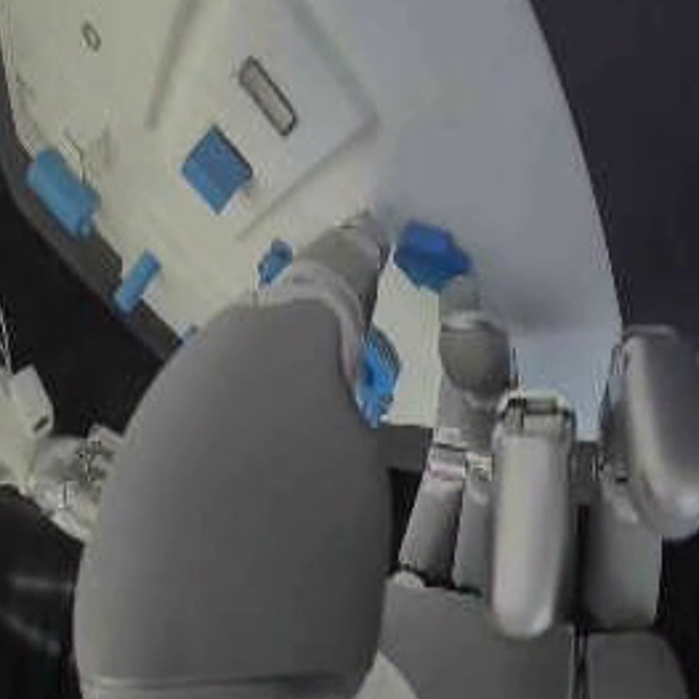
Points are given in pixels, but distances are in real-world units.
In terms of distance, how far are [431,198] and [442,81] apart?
36 millimetres

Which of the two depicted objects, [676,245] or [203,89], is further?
[203,89]

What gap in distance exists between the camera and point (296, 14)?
8.7 cm

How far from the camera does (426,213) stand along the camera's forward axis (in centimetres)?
12.6

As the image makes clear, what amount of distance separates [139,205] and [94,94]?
0.254 feet

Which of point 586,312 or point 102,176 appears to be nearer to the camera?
point 586,312

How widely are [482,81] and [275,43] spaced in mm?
62

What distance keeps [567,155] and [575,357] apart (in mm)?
79

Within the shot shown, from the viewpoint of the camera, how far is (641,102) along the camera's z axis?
6.6 centimetres

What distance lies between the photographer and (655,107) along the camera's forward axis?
64 millimetres

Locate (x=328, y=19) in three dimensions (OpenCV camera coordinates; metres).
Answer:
(-0.008, -0.078, 0.089)

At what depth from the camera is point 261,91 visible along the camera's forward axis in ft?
0.354

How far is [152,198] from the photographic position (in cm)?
20.4

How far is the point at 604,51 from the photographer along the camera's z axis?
0.208ft

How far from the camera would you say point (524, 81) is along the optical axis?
7.9 centimetres

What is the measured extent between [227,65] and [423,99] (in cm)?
6.7

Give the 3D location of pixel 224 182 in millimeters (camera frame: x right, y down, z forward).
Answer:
(-49, -53, 131)

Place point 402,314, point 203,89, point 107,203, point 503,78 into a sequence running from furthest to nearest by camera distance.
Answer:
point 107,203 > point 402,314 > point 203,89 > point 503,78

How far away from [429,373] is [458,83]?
132 millimetres

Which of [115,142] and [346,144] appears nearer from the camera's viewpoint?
[346,144]

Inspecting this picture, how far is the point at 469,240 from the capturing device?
12.5 centimetres

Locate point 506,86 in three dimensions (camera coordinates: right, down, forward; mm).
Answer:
(42, -59, 82)

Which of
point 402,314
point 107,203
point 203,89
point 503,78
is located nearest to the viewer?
point 503,78
